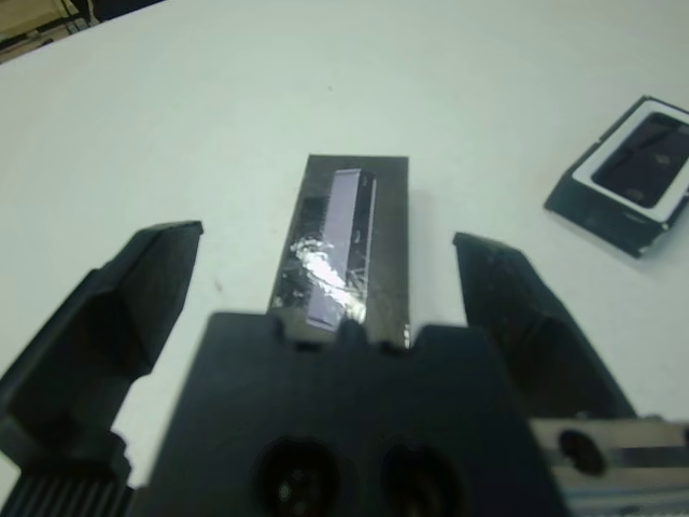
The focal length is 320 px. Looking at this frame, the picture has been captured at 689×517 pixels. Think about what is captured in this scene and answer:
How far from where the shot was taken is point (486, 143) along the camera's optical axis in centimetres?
20.4

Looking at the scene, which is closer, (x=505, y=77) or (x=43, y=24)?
(x=505, y=77)

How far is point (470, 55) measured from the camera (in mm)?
272

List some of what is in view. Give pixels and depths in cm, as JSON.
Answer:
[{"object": "box", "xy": [634, 170], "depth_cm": 15.1}]

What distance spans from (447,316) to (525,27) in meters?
0.319

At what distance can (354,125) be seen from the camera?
23.0 centimetres

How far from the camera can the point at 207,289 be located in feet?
0.529

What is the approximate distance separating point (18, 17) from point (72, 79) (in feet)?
8.482

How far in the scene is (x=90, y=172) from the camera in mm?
229

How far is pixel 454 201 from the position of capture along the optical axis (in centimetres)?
17.8

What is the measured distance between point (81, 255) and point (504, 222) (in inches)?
9.34

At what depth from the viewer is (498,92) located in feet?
0.774

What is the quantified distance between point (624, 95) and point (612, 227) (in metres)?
0.152

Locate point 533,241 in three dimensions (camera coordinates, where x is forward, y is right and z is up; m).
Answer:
(0.158, 0.102, 0.009)

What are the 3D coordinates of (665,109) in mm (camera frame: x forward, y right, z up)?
(176, 197, 89)

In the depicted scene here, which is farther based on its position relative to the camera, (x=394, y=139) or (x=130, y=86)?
(x=130, y=86)

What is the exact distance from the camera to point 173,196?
0.205 metres

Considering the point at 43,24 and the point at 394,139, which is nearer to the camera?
the point at 394,139
